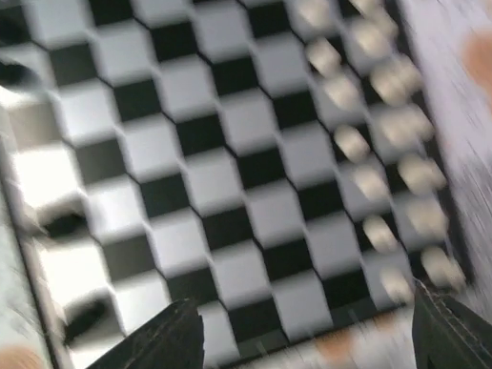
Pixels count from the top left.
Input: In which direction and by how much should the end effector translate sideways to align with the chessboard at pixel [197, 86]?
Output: 0.079 metres left, approximately.
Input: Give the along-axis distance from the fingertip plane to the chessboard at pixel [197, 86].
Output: Looks like 0.191 metres.
